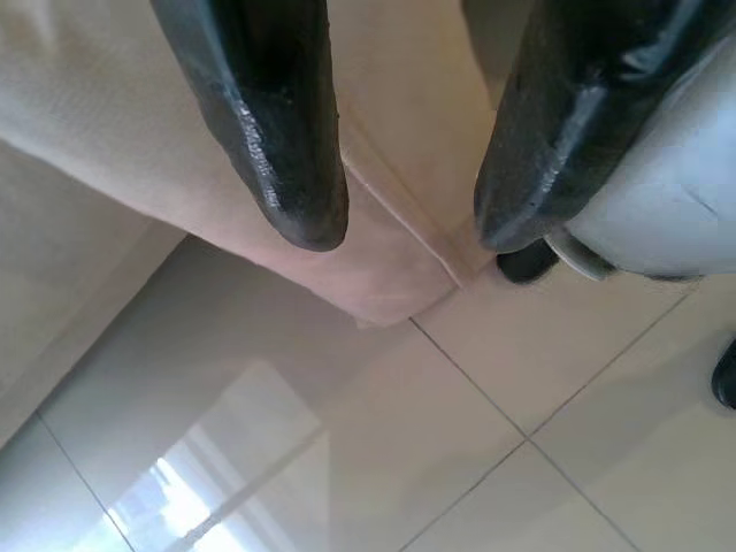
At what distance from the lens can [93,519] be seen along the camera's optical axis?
2.736 ft

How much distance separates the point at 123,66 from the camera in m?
0.211

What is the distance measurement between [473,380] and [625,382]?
0.638 ft

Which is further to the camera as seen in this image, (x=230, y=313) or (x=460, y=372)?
(x=230, y=313)

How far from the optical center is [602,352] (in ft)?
1.979

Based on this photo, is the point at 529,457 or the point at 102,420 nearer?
the point at 529,457

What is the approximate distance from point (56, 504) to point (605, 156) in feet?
3.574

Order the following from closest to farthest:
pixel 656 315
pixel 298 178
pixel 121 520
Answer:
1. pixel 298 178
2. pixel 656 315
3. pixel 121 520

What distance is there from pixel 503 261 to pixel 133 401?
2.356 feet

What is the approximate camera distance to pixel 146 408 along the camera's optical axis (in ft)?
2.811

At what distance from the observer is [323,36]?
6.1cm

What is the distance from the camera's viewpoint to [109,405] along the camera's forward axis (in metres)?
0.867

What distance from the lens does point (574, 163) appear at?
0.063 m

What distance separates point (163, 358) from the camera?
2.841 ft

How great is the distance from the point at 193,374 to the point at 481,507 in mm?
554

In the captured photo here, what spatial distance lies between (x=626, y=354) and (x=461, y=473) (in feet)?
0.893

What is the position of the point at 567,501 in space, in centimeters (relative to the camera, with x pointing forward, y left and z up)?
(59.0, -26.0, -28.6)

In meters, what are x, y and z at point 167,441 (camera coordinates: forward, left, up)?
(0.844, 0.373, -0.294)

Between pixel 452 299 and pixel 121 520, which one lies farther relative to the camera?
pixel 121 520

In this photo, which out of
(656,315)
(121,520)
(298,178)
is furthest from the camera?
(121,520)

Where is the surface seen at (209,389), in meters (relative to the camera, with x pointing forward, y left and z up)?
(0.851, 0.295, -0.199)

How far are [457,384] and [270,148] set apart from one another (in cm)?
62.3

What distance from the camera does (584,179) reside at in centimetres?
6.5
